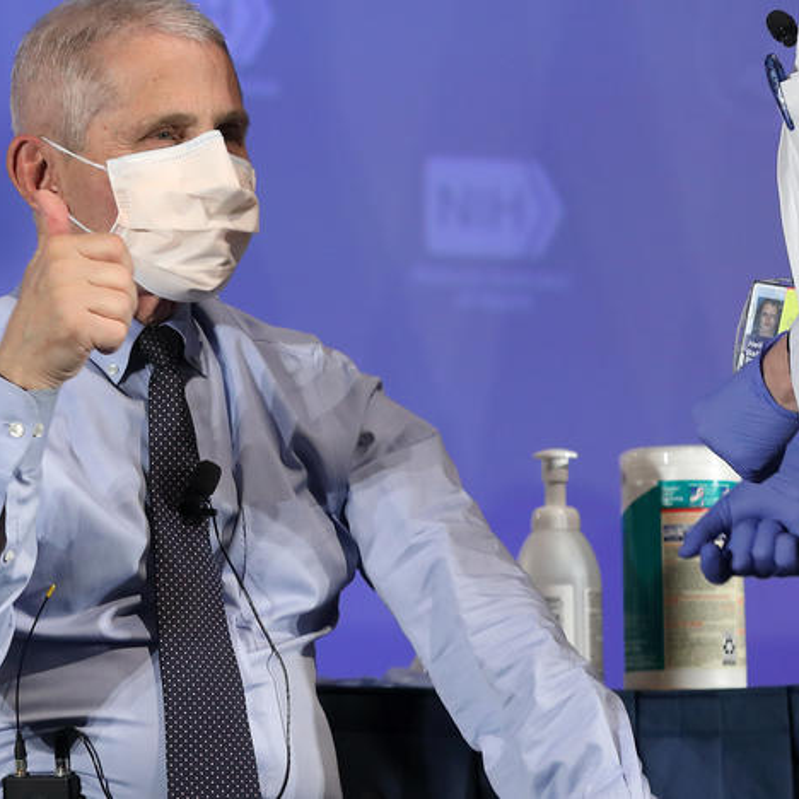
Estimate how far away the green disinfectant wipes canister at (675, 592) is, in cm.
718.4
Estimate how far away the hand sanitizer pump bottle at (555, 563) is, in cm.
721.5
